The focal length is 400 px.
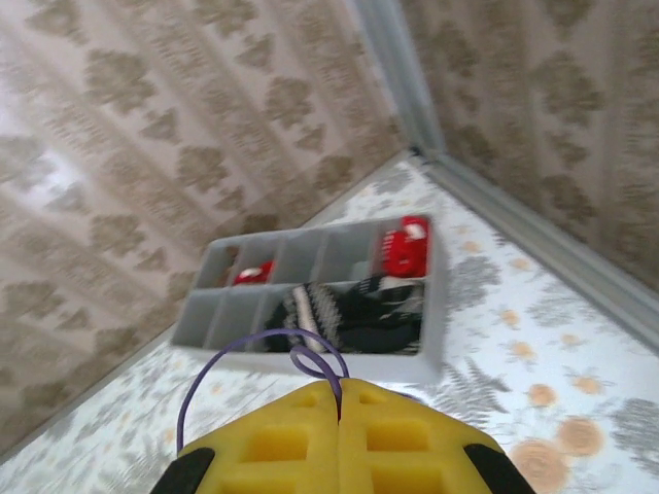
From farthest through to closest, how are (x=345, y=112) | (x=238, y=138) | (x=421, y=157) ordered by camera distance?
(x=421, y=157)
(x=345, y=112)
(x=238, y=138)

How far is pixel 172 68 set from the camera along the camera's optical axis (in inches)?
17.30

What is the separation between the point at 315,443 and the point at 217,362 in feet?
1.478

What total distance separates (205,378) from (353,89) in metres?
0.434

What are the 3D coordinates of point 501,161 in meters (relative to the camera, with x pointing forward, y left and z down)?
(0.489, -0.207, -0.105)

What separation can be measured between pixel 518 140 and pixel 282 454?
0.436 metres

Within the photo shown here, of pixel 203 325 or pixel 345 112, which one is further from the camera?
pixel 345 112

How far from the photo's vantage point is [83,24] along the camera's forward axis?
38.6 centimetres

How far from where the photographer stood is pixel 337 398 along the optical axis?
3.17 inches

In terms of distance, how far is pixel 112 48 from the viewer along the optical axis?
1.333ft

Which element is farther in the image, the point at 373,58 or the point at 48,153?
the point at 373,58

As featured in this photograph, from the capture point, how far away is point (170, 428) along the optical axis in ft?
1.654

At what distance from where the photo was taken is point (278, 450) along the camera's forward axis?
7.4 cm

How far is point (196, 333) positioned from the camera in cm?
50.1

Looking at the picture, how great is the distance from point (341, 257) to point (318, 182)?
171 millimetres

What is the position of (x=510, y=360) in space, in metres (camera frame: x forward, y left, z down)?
(0.373, -0.166, 0.107)

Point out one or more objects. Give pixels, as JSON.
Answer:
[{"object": "thin purplish-grey cable", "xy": [264, 332]}]

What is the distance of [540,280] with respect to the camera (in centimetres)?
40.3
